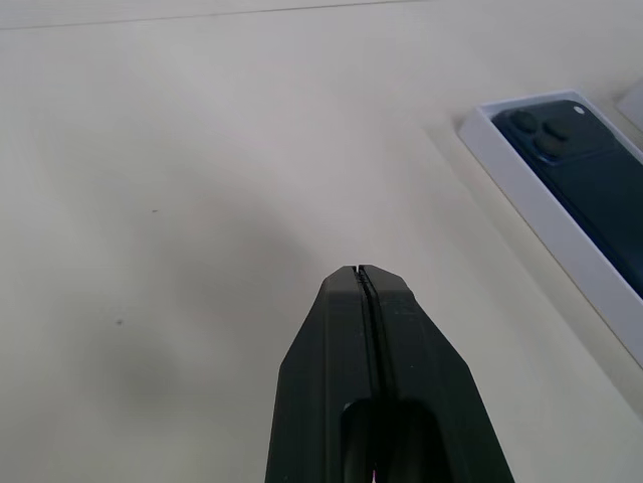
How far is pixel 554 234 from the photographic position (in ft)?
0.62

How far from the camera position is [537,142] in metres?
0.20

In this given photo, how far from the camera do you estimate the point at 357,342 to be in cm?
6.6

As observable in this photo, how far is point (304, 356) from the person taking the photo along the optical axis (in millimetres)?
65

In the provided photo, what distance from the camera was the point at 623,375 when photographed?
0.17 m

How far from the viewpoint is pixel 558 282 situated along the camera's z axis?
7.35 inches

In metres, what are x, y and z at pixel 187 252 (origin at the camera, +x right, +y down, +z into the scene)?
(-0.051, 0.003, 0.150)

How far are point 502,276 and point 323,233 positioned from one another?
8.5 cm

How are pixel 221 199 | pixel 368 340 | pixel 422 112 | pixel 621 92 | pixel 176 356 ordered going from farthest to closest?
pixel 621 92 > pixel 422 112 > pixel 221 199 > pixel 176 356 > pixel 368 340

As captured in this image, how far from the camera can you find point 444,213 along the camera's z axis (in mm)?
192

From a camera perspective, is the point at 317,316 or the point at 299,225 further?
the point at 299,225

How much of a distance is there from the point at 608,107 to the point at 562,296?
185 mm

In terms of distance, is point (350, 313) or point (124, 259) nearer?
point (350, 313)

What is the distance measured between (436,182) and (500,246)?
0.145 feet

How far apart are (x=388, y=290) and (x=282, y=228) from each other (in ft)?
0.31

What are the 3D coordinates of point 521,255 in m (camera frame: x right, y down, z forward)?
(0.097, 0.005, 0.191)

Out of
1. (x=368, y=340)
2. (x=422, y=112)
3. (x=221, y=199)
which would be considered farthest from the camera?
(x=422, y=112)

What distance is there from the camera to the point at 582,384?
161 mm

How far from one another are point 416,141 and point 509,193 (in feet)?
0.18

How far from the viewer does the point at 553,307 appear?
0.18 meters

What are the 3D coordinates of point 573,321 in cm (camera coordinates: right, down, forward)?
(11.3, 3.5, 17.7)

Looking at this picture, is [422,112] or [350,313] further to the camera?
[422,112]

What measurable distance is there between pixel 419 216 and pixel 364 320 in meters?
0.13
